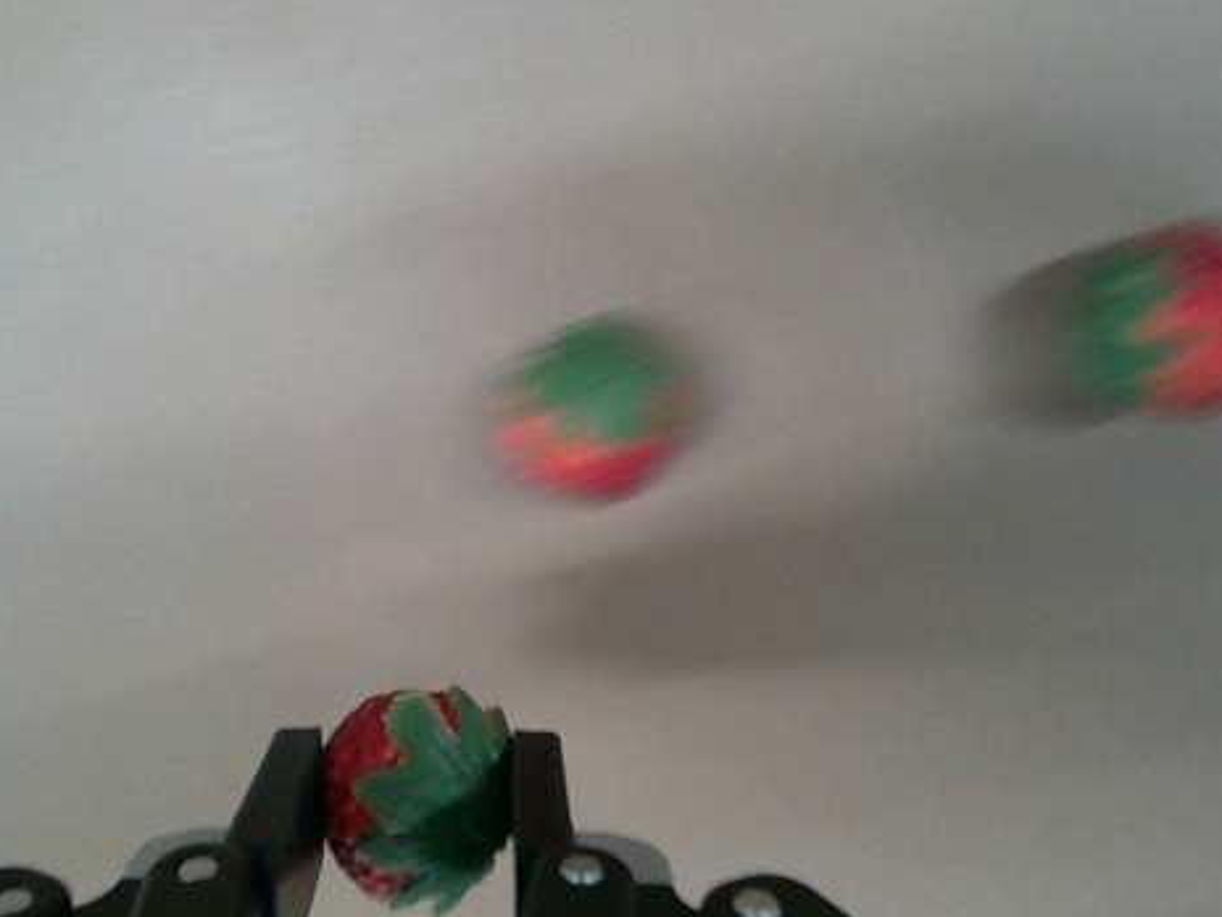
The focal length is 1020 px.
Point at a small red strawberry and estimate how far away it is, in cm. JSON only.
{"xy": [414, 765], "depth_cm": 15.3}
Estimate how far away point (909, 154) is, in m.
0.186
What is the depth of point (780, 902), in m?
0.108
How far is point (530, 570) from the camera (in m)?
0.219
